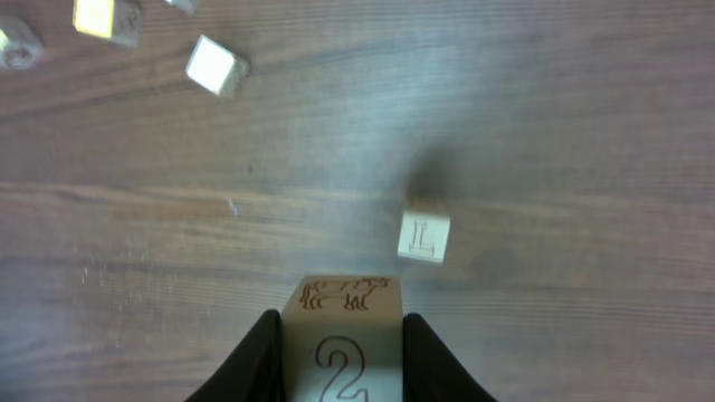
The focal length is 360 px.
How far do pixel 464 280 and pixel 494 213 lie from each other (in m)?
0.060

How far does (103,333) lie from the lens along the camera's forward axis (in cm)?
35.9

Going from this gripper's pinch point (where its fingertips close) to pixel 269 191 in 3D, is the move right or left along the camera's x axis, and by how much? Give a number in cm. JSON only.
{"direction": "left", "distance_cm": 7.1}

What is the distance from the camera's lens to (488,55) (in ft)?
0.863

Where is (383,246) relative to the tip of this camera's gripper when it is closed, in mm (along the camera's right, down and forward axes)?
(25, 4, 206)

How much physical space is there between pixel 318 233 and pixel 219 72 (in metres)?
0.147

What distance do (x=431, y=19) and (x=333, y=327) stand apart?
249 millimetres

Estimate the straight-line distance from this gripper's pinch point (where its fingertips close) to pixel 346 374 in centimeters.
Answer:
1.2

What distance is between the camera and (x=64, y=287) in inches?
14.01

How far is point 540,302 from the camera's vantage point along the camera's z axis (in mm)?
290

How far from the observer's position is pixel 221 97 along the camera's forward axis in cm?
29.8

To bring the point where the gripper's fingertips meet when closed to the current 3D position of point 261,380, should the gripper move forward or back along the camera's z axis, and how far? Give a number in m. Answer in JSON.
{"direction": "back", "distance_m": 0.024}

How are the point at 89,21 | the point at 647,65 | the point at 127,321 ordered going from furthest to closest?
the point at 127,321, the point at 89,21, the point at 647,65

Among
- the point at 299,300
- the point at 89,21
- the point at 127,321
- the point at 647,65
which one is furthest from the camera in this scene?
the point at 127,321

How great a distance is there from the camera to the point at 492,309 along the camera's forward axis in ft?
0.975

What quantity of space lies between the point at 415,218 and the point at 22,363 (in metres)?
0.448

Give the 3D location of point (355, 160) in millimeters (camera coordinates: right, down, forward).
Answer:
(1, -31, 291)

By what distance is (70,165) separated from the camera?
33.0cm

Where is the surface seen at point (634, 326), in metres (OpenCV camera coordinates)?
(0.221, 0.101, 0.283)

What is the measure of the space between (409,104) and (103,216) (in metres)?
0.295

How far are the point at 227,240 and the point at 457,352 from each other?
22.2cm

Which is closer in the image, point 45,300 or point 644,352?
point 644,352

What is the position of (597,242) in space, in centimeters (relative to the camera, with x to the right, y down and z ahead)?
(18.6, 3.4, 27.6)

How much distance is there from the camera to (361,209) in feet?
0.977

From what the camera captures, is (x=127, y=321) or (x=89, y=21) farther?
(x=127, y=321)

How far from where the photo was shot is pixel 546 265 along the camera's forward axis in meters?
0.284
